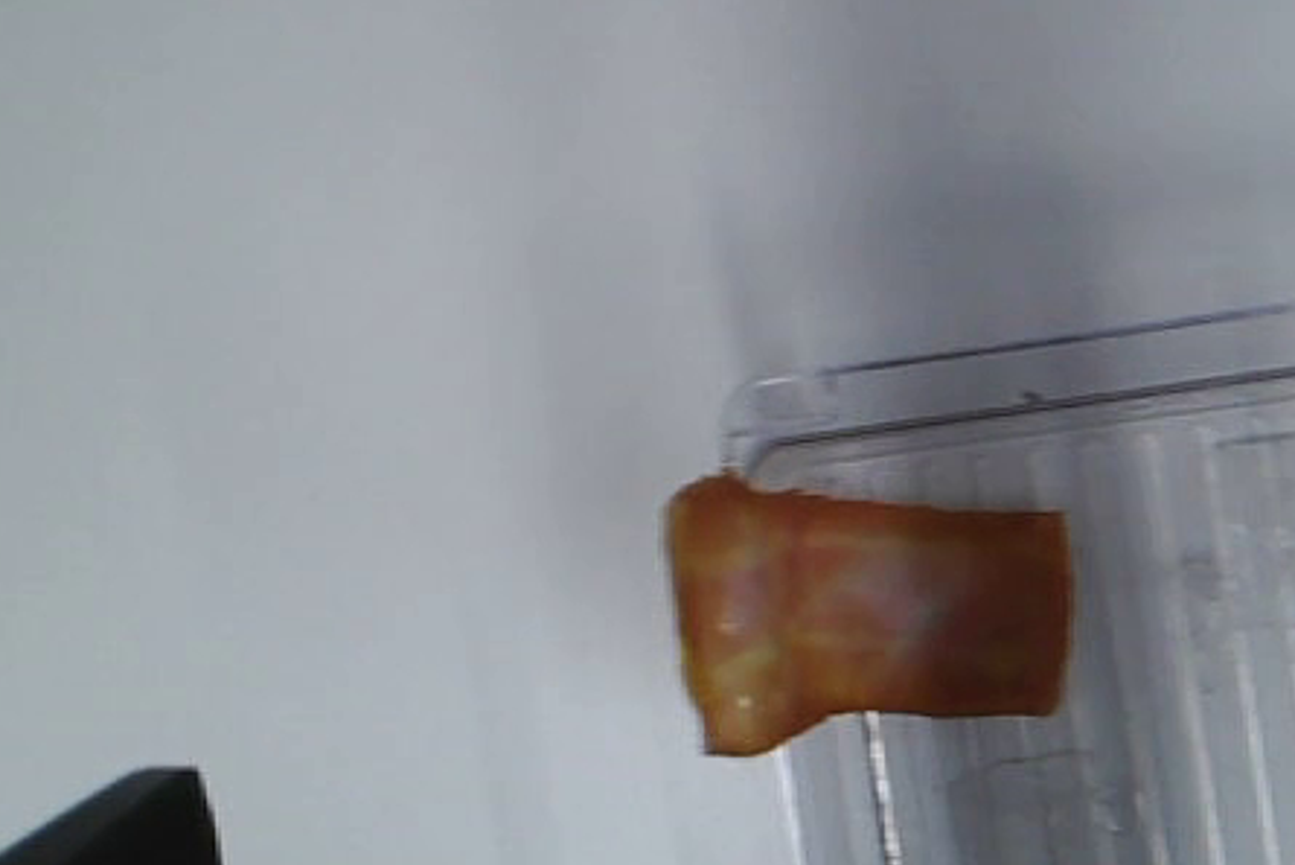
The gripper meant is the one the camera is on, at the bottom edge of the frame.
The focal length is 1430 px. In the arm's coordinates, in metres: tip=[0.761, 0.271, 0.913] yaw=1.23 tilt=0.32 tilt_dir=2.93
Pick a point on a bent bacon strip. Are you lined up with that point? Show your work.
Bent bacon strip: pixel (822, 607)
Spot straight below the gripper: (803, 615)
Offset right in the image ~ 0.004 m
Offset up in the image ~ 0.000 m
Image right, in the arm's axes = (cos(yaw), sin(yaw)) = (cos(1.23), sin(1.23)) = (0.334, 0.942)
Image up, in the arm's axes = (-sin(yaw), cos(yaw)) = (-0.942, 0.334)
Move = offset right * image right + offset up * image up = 0.004 * (0.334, 0.942) + 0.000 * (-0.942, 0.334) = (0.001, 0.004) m
Target = tip + move = (0.761, 0.271) + (0.001, 0.004) = (0.762, 0.275) m
Length of the move = sqrt(0.001**2 + 0.004**2) = 0.004 m
Lined up (within 0.02 m)? 0.004 < 0.02, so yes
